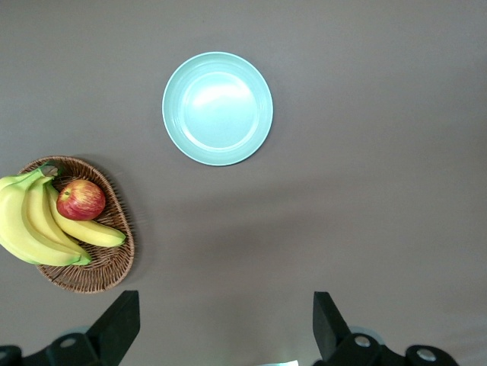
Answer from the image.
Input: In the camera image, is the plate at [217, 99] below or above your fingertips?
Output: Above
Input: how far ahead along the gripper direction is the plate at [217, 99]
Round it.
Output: 16 inches
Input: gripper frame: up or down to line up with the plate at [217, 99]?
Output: Up
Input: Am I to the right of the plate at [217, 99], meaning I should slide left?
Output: Yep
